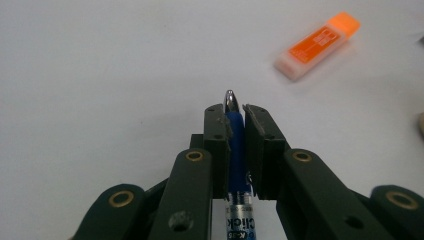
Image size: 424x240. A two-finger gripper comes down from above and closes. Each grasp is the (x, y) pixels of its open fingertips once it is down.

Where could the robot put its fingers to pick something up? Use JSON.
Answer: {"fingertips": [[298, 35], [338, 62]]}

